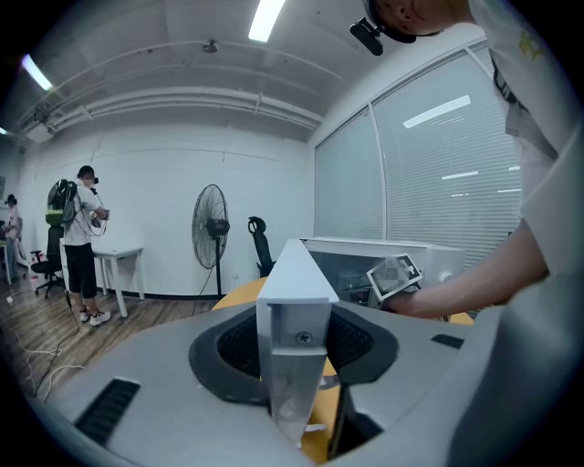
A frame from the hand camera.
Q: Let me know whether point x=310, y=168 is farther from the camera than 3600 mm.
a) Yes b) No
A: b
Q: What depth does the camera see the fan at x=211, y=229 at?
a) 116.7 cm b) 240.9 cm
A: a
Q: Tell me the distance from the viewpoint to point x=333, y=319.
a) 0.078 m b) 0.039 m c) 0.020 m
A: a
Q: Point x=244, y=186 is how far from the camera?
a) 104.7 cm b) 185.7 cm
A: b
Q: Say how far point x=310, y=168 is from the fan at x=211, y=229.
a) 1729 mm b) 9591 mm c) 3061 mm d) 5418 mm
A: a
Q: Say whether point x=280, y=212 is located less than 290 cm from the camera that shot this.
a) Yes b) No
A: a
